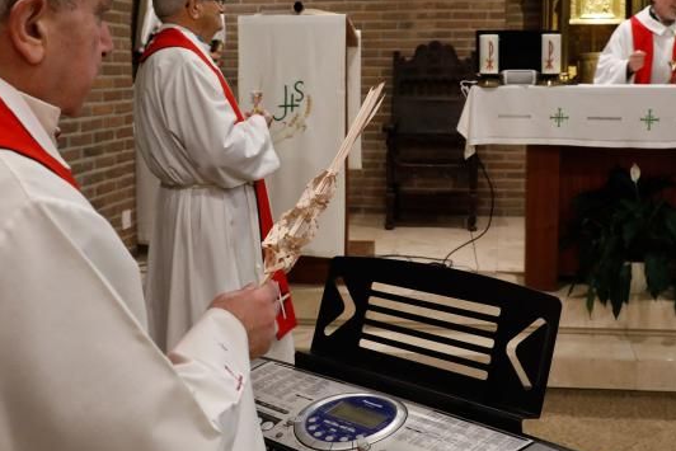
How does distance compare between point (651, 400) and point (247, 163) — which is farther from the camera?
point (651, 400)

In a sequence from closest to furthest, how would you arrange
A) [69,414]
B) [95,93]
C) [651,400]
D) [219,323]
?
[69,414] → [219,323] → [651,400] → [95,93]

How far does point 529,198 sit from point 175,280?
1983 millimetres

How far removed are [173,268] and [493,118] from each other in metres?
1.88

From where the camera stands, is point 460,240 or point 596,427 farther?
point 460,240

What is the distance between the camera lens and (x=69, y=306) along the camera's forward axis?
0.78 metres

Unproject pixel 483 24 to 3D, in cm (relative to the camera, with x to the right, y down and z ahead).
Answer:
(115, -158, 665)

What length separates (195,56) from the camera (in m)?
3.06

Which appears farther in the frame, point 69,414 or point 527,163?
point 527,163

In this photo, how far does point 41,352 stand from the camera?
2.53ft

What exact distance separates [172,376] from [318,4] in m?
6.33

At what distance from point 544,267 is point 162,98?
2.28 meters

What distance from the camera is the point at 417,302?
4.68ft

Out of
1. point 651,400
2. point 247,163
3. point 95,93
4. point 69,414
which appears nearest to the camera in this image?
point 69,414

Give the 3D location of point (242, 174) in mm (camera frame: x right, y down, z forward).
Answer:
(-349, -188, 3157)

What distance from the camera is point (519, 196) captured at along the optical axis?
22.5 ft

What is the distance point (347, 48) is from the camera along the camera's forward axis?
4734mm

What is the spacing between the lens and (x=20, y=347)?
30.4 inches

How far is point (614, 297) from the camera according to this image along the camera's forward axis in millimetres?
4118

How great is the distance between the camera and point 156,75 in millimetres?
3096

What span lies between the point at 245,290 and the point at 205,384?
0.20m

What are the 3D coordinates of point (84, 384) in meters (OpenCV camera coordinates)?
(-0.23, 0.14, 0.79)

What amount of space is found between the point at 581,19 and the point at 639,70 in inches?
52.9
